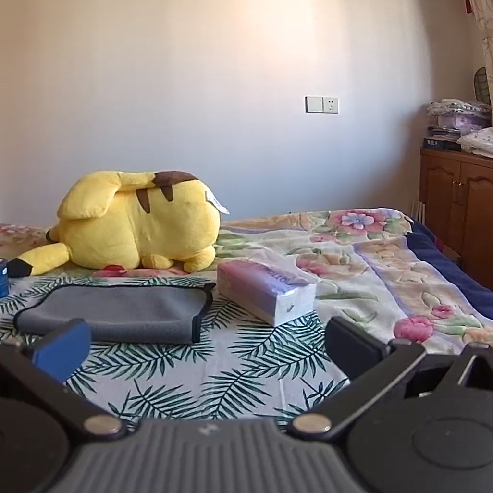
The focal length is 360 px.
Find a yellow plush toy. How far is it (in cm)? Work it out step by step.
Pixel: (115, 217)
Endpoints: (115, 171), (117, 265)
Size in the image = √((117 − 115)² + (265 − 171)²) = 94 px
Physical size ≈ 21.4 cm
Distance = focal length × physical size / size in the image = 360 × 21.4 / 94 = 82.0 cm
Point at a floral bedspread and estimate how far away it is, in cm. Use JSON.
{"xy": [267, 371], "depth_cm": 41.0}
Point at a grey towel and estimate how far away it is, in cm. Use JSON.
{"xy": [123, 313], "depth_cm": 53.5}
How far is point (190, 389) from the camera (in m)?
0.38
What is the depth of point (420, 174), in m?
1.69
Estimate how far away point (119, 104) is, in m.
1.70
